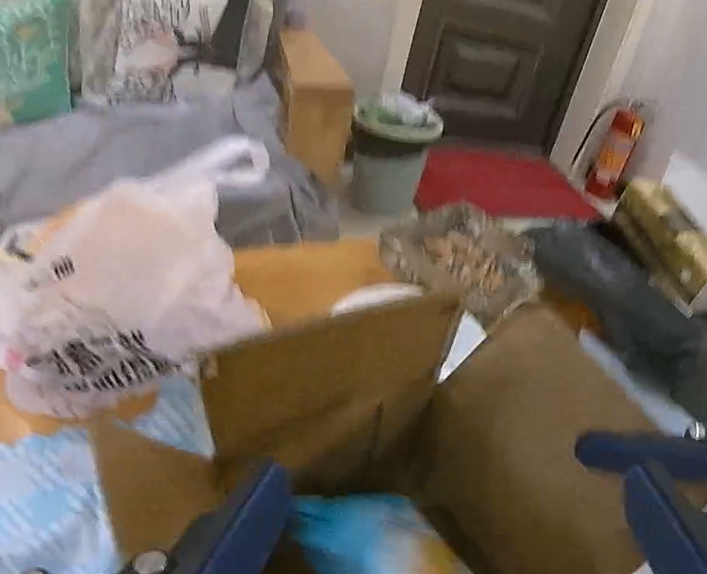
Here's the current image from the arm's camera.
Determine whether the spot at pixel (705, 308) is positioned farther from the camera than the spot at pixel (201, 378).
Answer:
Yes.
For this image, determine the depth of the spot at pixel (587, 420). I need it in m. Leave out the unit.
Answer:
0.204
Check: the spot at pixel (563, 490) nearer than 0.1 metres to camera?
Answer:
No.
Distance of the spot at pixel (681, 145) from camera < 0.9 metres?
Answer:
No.
